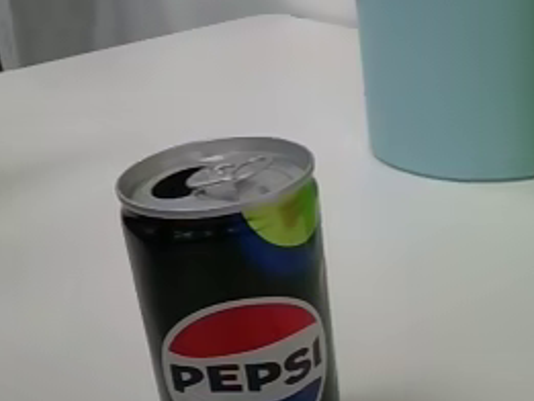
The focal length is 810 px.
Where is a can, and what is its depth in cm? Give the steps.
Position in the image: (230, 275)
Endpoints: (150, 349), (328, 321)
Apparent size = sqrt((328 - 150)**2 + (349 - 321)**2) = 180 px
True size ~ 4.7 cm
Depth = focal length * true size / apparent size = 810 * 4.7 / 180 = 21.1 cm
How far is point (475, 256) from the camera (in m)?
0.360
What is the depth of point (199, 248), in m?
0.190
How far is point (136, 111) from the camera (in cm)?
66.6
